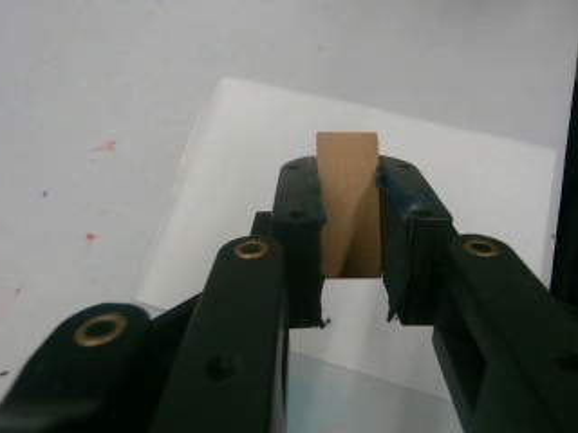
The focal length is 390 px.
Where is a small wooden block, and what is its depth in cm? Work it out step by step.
Position in the image: (347, 148)
Endpoints: (347, 133), (350, 276)
Size in pixels = sqrt((350 - 347)**2 + (276 - 133)**2) = 143 px
Physical size ~ 3.8 cm
Distance = focal length * physical size / size in pixels = 390 * 3.8 / 143 = 10.4 cm
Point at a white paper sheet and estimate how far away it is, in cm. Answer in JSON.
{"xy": [488, 174], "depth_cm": 16.5}
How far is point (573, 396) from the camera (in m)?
0.05
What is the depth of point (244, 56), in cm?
19.2
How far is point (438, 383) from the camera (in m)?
0.14
